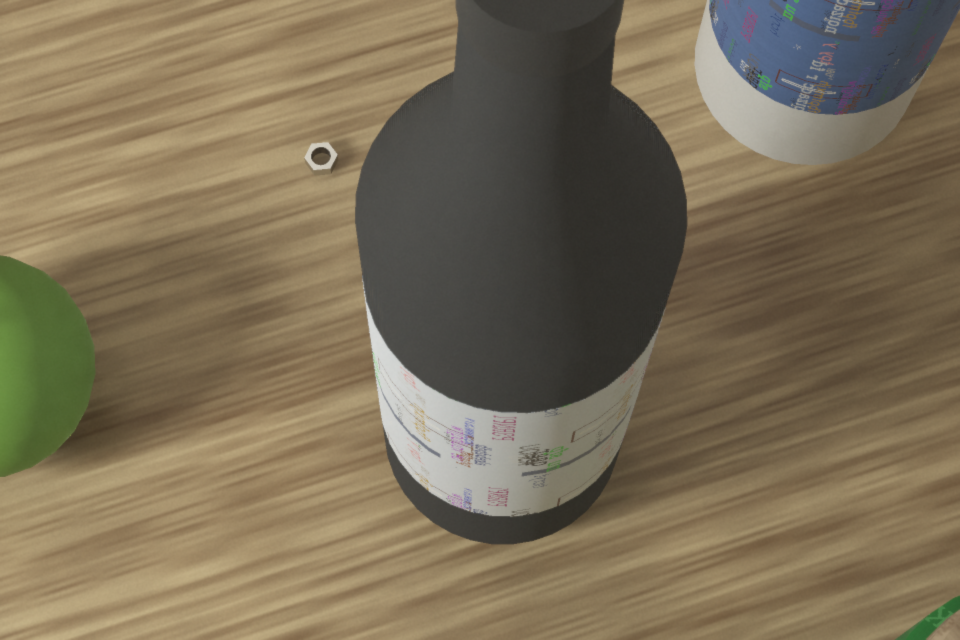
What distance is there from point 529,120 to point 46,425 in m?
0.261

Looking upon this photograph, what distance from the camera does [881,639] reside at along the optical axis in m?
0.585

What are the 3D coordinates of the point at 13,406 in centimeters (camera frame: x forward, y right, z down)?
(54.9, -13.6, 2.5)

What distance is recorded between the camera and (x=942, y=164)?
0.637m

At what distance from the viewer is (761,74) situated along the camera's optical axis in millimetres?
591

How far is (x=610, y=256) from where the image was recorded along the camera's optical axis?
1.312 ft

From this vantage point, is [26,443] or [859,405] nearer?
[26,443]

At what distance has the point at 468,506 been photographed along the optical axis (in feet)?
1.806

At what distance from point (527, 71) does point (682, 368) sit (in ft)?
0.966

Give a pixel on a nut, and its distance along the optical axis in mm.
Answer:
(317, 150), 633 mm

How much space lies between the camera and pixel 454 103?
369 mm

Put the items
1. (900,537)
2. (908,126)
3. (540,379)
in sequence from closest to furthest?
(540,379) → (900,537) → (908,126)

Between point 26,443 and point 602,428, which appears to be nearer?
point 602,428

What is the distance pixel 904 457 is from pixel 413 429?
0.605 feet

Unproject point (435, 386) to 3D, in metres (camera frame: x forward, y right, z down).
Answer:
(0.450, -0.011, 0.016)

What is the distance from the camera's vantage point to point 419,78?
25.41 inches

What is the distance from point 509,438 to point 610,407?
2.7cm

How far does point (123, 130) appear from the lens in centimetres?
63.8
